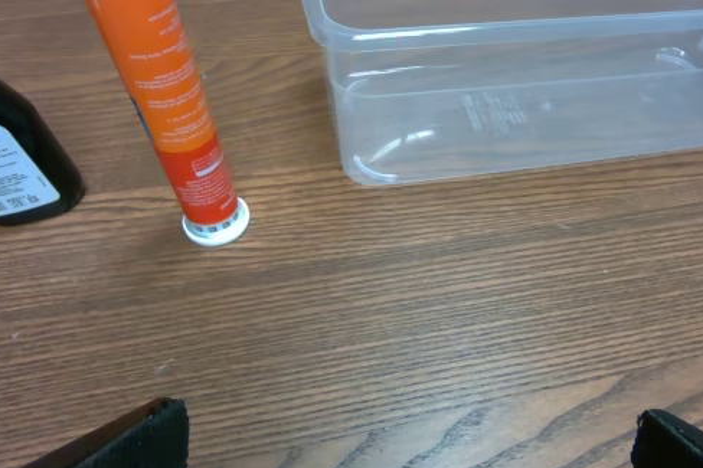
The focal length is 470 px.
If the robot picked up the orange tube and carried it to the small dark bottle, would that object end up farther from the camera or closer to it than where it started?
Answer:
farther
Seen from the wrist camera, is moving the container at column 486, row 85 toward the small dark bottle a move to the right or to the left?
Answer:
left
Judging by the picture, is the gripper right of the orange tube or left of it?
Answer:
right
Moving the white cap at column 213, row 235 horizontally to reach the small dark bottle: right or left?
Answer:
left
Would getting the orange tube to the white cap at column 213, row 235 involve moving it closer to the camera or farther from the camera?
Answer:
farther
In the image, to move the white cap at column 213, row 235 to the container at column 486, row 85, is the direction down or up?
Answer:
up
